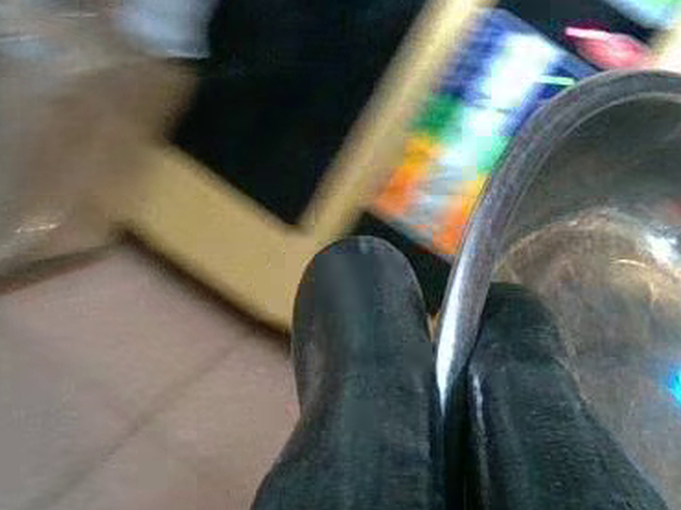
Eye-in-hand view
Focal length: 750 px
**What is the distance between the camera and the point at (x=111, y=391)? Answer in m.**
0.285 m

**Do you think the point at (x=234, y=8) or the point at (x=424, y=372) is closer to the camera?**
the point at (x=424, y=372)

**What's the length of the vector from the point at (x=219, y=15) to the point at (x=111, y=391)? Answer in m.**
0.167 m

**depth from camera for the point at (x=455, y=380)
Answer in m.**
0.076 m

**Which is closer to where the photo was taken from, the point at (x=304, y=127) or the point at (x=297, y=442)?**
the point at (x=297, y=442)

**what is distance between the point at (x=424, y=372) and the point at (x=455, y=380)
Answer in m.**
0.005 m

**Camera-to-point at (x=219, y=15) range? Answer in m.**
0.332 m

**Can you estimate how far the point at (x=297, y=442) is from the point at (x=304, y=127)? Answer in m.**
0.279 m

